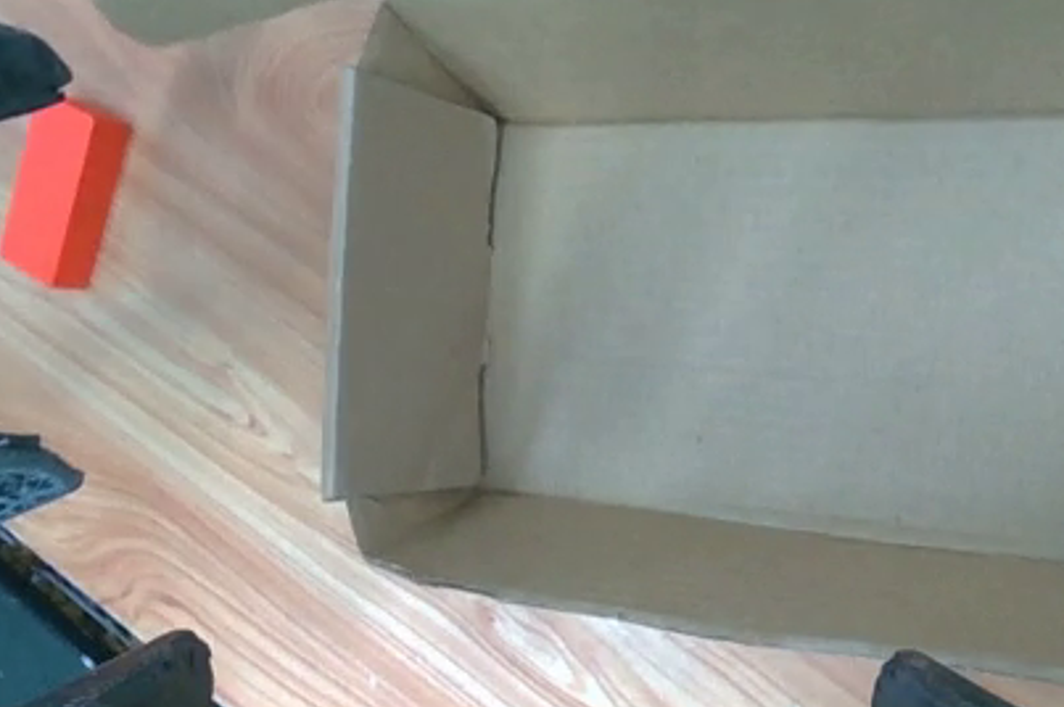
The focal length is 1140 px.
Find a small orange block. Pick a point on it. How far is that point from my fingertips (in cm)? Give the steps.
Where the fingertips would meet: pixel (539, 661), depth ≈ 14.9 cm
Small orange block: pixel (64, 193), depth ≈ 31.6 cm
Ahead = object depth − fingertip depth = 31.6 − 14.9 = 16.7 cm
Right of the fingertips ≈ -14.0 cm
Down from the fingertips ≈ -11.1 cm
Total distance = √(ahead² + right² + down²) = √(16.7² + (-14.0)² + (-11.1)²) = 24.5 cm
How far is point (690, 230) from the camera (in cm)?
25.5
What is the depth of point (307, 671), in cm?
31.6
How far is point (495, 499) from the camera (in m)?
0.276
